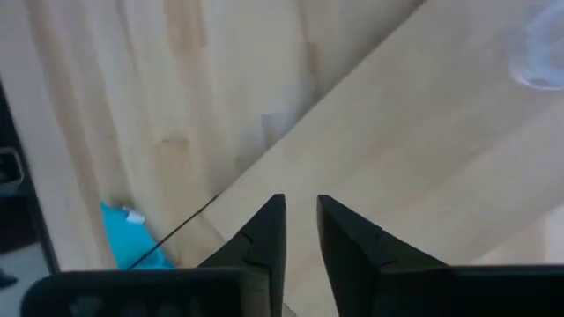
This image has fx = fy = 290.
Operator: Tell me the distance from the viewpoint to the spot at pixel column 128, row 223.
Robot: The depth is 341 millimetres.
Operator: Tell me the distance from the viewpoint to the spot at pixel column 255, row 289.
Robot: The depth is 36 millimetres.
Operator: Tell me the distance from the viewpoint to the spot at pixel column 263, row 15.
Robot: The depth is 284 millimetres.
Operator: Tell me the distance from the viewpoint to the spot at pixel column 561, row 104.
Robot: The depth is 218 millimetres.
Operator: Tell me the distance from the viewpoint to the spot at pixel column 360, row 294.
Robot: The depth is 70 millimetres.
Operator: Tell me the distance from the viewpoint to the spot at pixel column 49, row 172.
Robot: The depth is 366 millimetres.
